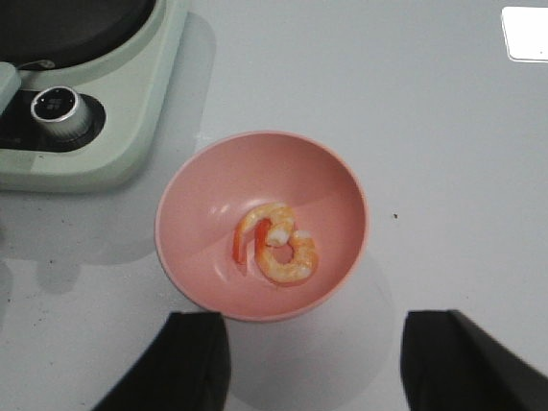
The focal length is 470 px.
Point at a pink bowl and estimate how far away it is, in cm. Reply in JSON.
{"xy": [248, 170], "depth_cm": 34.2}
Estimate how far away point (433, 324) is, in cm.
10.6
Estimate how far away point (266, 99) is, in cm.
42.1
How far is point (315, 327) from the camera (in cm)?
32.4
